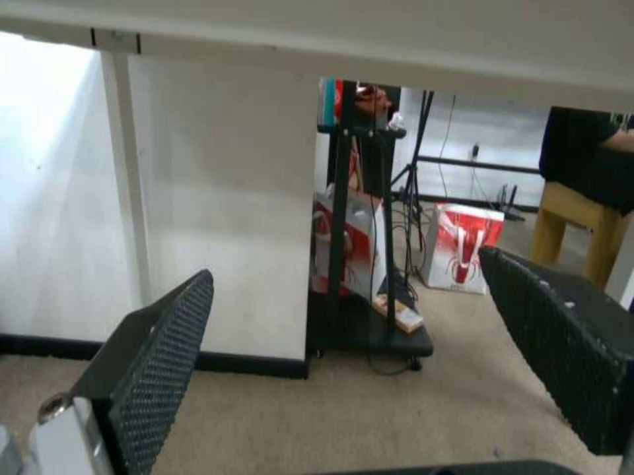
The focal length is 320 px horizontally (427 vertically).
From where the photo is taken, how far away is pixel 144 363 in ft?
0.247

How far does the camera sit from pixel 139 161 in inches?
31.43

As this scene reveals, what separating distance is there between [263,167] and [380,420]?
594mm

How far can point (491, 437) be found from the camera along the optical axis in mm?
863

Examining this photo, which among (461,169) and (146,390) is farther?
(461,169)

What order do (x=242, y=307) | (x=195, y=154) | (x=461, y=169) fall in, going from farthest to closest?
(x=461, y=169) > (x=242, y=307) > (x=195, y=154)

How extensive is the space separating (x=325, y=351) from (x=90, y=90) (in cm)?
85.6

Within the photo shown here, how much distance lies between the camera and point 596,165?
154.8 cm

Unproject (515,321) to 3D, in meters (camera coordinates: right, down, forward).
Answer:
(0.058, 0.017, 0.094)

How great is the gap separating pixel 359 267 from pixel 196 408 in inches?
23.36

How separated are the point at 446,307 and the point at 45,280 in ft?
4.680

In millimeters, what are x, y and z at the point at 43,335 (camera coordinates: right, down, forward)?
(-817, 204, 935)

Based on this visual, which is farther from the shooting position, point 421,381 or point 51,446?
point 421,381

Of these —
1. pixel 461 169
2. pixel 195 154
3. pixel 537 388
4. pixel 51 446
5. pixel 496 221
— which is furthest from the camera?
pixel 461 169

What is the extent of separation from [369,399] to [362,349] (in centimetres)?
12.1

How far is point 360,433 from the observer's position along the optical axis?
2.744ft

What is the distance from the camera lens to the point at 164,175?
31.77 inches

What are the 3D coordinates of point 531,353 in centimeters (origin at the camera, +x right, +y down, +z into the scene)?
(5.9, 2.3, 8.9)

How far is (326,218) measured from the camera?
105.7 cm

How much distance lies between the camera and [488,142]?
9.245 feet

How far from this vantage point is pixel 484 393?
1.000 m

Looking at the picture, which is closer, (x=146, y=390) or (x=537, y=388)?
(x=146, y=390)

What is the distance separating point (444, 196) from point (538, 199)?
0.874 m
